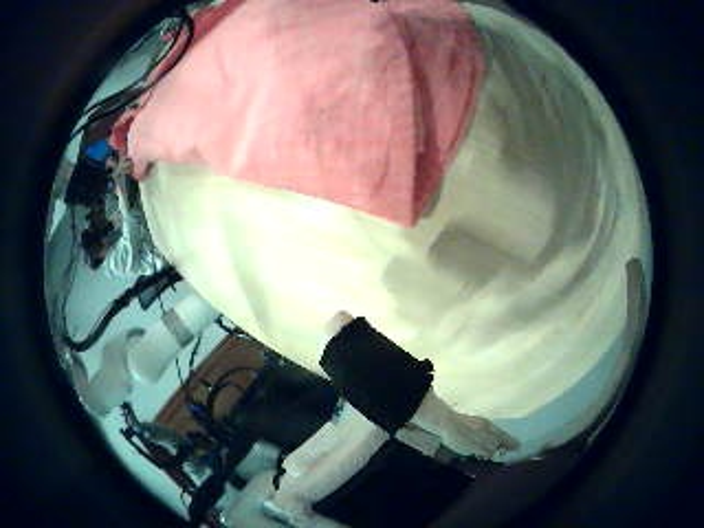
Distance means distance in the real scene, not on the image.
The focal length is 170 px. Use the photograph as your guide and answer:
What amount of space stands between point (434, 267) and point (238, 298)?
0.740 ft

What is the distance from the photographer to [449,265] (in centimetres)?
7.4

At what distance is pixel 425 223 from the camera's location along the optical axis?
70mm

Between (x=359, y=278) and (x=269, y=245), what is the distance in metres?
0.071

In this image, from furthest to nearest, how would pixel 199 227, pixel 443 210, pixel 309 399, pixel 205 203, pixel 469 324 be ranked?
pixel 309 399 → pixel 199 227 → pixel 205 203 → pixel 469 324 → pixel 443 210

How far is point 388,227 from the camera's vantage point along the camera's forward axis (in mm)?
77

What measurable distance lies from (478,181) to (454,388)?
0.190m

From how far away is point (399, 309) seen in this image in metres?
0.099

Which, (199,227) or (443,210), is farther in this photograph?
(199,227)

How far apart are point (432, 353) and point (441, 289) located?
6.4 cm

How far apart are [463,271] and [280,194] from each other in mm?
110

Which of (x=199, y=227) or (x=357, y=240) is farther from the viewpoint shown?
(x=199, y=227)

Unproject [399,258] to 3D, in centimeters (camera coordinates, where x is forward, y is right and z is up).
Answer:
(8.3, 2.7, 0.1)

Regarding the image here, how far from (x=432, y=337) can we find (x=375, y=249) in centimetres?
7.6

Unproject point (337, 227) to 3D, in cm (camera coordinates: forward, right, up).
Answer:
(8.8, -0.5, 1.7)

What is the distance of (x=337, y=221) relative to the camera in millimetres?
86

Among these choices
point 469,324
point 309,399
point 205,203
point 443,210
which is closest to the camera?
point 443,210

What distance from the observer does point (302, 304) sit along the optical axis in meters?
0.137

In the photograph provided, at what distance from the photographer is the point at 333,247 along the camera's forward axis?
0.313 ft

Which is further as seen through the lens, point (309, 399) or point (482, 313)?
point (309, 399)

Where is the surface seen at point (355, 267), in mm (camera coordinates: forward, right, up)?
(97, 5, -5)

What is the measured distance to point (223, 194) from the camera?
0.366 feet

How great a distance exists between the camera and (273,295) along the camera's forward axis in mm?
150
